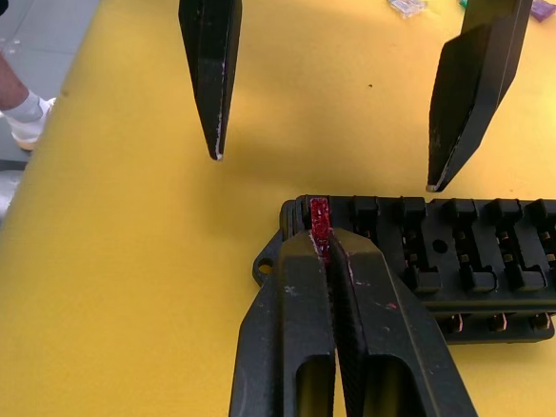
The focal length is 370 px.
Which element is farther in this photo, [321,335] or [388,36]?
[388,36]

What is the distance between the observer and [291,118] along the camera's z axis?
166 mm

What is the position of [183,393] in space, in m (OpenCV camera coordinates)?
(-0.028, 0.055, 0.110)

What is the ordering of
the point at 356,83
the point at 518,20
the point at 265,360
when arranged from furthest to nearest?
the point at 356,83, the point at 518,20, the point at 265,360

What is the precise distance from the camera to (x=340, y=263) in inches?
3.05

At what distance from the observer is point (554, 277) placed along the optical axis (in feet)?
0.37

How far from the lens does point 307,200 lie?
123mm

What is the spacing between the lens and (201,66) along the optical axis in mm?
109

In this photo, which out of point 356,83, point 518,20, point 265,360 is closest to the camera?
point 265,360

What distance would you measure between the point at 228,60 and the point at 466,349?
0.408 ft

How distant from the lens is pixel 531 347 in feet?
0.43

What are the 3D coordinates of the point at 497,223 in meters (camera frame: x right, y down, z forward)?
(0.073, 0.005, 0.121)

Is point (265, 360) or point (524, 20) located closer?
point (265, 360)

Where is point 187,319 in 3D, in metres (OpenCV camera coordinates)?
(-0.029, 0.036, 0.120)

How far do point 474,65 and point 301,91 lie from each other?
81 mm

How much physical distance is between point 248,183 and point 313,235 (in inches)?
2.08

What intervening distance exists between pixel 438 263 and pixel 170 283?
0.281 ft

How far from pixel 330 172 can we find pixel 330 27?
9.8 centimetres

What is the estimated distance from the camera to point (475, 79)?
10.9 cm

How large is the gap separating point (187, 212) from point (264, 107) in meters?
0.06

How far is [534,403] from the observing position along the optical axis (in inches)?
4.78

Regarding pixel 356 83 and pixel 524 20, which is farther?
pixel 356 83

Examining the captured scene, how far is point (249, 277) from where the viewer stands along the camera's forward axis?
5.07 inches
